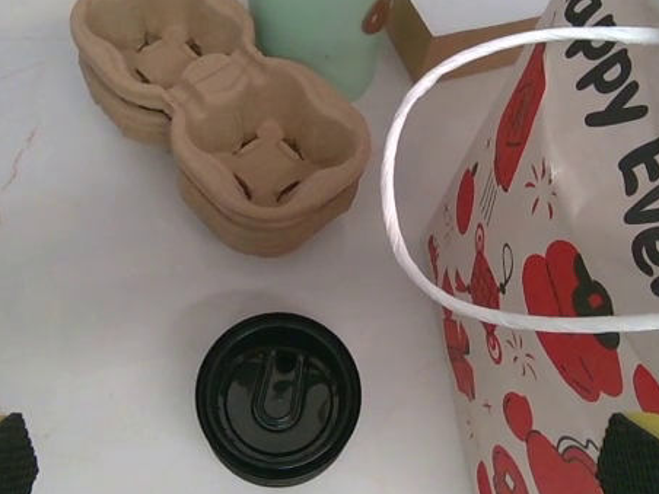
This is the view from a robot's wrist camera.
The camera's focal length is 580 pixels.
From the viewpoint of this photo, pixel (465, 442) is 0.350 m away.
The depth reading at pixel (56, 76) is 0.455 m.
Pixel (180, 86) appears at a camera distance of 0.350 m.
